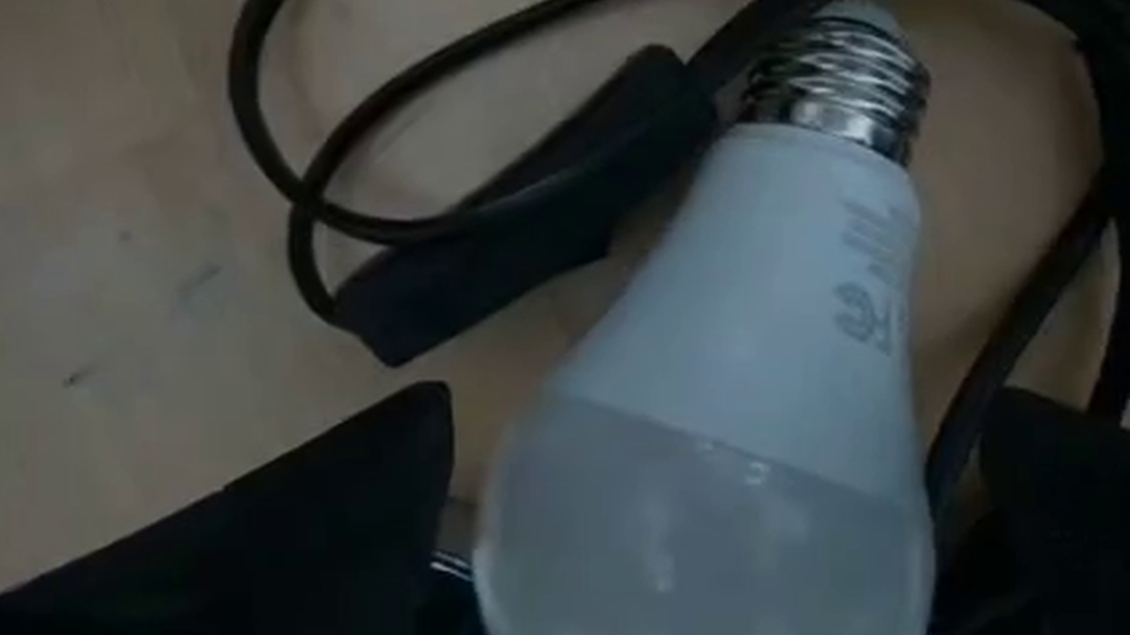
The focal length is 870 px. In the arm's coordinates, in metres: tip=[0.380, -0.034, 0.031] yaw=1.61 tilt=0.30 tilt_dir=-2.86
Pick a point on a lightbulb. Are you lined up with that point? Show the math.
Lightbulb: at (735, 451)
Spot straight below the gripper: (713, 410)
Error right in the image ≈ 0.002 m
Error up in the image ≈ 0.000 m
Image right, in the arm's axes = (cos(yaw), sin(yaw)) = (cos(1.61), sin(1.61)) = (-0.039, 0.999)
Image up, in the arm's axes = (-sin(yaw), cos(yaw)) = (-0.999, -0.039)
Move = error right × image right + error up × image up = 0.002 × (-0.039, 0.999) + 0.000 × (-0.999, -0.039) = (0.000, 0.002) m
Goal = tip + move = (0.380, -0.034) + (0.000, 0.002) = (0.380, -0.032) m
Distance to move = √(0.000² + 0.002²) = 0.002 m
Lined up (within 0.02 m)? 0.002 < 0.02, so yes
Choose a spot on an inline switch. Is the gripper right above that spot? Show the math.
Inline switch: at (523, 221)
Spot straight below the gripper: (713, 410)
Error right in the image ≈ -0.028 m
Error up in the image ≈ 0.023 m
Image right, in the arm's axes = (cos(yaw), sin(yaw)) = (cos(1.61), sin(1.61)) = (-0.039, 0.999)
Image up, in the arm's axes = (-sin(yaw), cos(yaw)) = (-0.999, -0.039)
Move = error right × image right + error up × image up = -0.028 × (-0.039, 0.999) + 0.023 × (-0.999, -0.039) = (-0.022, -0.029) m
Goal = tip + move = (0.380, -0.034) + (-0.022, -0.029) = (0.358, -0.063) m
Distance to move = √((-0.022)² + (-0.029)²) = 0.036 m
Lined up (within 0.02 m)? 0.036 ≥ 0.02, so no
